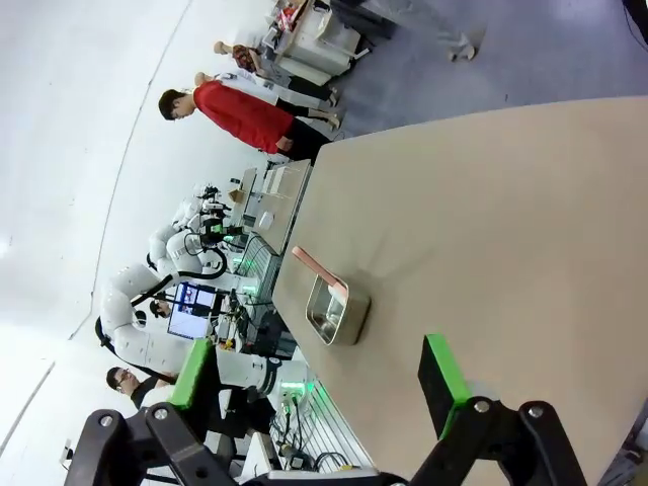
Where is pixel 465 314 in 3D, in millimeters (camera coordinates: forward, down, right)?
(469, 89, 188)

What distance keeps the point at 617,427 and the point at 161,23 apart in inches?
229.38

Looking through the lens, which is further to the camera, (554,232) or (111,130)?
(111,130)

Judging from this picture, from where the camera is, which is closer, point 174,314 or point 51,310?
point 174,314

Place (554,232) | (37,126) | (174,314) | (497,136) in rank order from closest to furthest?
(554,232)
(497,136)
(174,314)
(37,126)

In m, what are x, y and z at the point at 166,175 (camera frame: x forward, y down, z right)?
(4.710, -1.017, -2.225)

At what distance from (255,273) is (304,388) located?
53.33 inches

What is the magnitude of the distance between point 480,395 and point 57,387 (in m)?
4.383

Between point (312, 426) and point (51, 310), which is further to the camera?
point (51, 310)

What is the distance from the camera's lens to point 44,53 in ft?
11.488

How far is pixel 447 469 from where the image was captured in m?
0.073

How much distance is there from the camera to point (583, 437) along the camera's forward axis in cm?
25.9

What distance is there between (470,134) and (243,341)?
6.544ft

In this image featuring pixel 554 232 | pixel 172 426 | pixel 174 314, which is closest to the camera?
pixel 172 426

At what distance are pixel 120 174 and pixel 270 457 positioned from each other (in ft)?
14.694

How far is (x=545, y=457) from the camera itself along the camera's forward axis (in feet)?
0.229

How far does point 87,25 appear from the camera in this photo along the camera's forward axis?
370.2 cm

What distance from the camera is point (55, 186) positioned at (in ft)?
13.134

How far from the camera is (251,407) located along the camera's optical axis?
2.249 metres

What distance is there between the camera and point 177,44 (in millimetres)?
4347

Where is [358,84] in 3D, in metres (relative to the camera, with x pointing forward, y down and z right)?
(4.042, -1.945, 0.385)

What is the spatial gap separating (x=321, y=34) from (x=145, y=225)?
11.381 ft

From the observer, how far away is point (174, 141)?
15.269 feet
